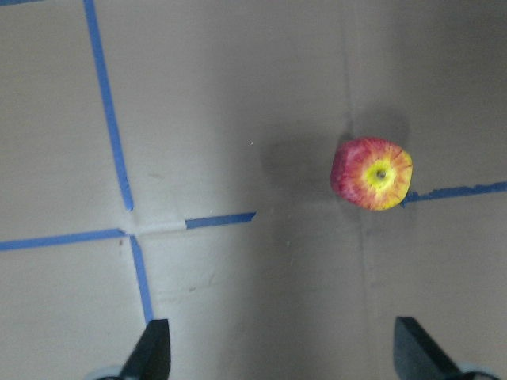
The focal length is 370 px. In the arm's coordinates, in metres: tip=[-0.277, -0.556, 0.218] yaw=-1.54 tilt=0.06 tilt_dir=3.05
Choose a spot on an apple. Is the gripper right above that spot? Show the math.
Apple: at (372, 169)
Where the gripper would land: (269, 212)
Error right in the picture ≈ 0.087 m
Error up in the picture ≈ 0.049 m
Picture right, in the arm's axes = (cos(yaw), sin(yaw)) = (cos(-1.54), sin(-1.54)) = (0.031, -1.000)
Picture up, in the arm's axes = (-sin(yaw), cos(yaw)) = (1.000, 0.031)
Move = error right * picture right + error up * picture up = 0.087 * (0.031, -1.000) + 0.049 * (1.000, 0.031) = (0.052, -0.085) m
New position = tip + move = (-0.277, -0.556) + (0.052, -0.085) = (-0.225, -0.641) m
Length of the move = sqrt(0.052^2 + (-0.085)^2) = 0.100 m
Lined up (within 0.02 m)? 0.100 >= 0.02, so no
